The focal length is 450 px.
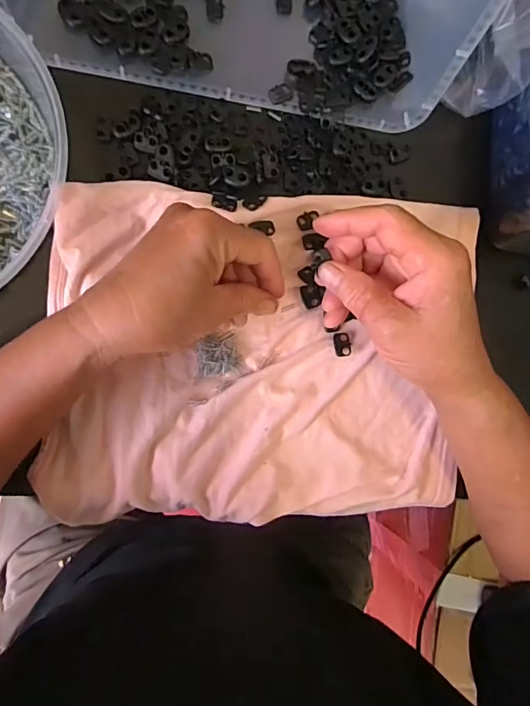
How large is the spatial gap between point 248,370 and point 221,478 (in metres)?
0.078

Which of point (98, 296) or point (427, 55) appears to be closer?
point (98, 296)

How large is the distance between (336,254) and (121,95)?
19.9cm

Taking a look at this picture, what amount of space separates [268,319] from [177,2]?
243 millimetres

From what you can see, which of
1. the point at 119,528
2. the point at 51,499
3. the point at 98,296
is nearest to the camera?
the point at 98,296

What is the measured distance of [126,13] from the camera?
0.321 m

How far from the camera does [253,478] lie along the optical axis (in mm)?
317

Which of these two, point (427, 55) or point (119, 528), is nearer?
point (427, 55)

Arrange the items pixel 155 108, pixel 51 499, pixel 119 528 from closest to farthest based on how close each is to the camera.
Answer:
1. pixel 51 499
2. pixel 155 108
3. pixel 119 528

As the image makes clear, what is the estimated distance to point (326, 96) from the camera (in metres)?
0.342

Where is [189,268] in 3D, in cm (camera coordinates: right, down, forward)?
(-3.8, -4.3, 22.7)

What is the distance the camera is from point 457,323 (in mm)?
238

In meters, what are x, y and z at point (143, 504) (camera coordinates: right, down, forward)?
(-0.083, 0.104, 0.310)

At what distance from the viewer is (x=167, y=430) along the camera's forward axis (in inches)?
12.06

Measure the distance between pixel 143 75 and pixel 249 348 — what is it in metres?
0.210

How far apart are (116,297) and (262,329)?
127mm

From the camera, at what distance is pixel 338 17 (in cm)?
34.8

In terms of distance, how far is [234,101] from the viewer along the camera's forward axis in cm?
33.6

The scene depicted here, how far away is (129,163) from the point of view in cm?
32.1

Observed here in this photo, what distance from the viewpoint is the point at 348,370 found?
335 mm

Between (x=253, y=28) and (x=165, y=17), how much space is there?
0.066 metres

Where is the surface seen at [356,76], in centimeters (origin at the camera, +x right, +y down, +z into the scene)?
(6.9, -21.0, 34.4)

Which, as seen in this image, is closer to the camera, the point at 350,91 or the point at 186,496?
the point at 186,496
